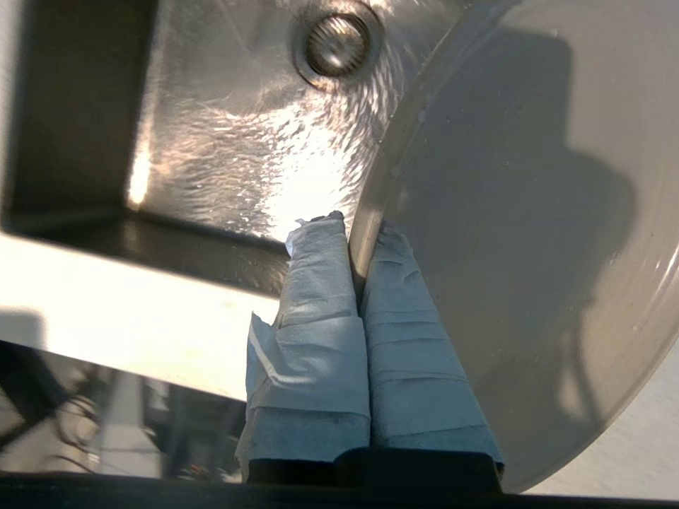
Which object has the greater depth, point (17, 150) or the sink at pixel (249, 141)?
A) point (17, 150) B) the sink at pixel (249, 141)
B
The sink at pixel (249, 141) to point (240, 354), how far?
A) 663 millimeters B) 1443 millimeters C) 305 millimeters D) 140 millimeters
C
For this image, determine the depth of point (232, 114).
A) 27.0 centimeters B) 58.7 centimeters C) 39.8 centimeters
B
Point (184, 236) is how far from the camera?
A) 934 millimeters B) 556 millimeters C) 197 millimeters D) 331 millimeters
B
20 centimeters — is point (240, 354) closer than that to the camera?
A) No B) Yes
A
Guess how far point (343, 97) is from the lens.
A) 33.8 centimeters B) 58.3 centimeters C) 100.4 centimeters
B
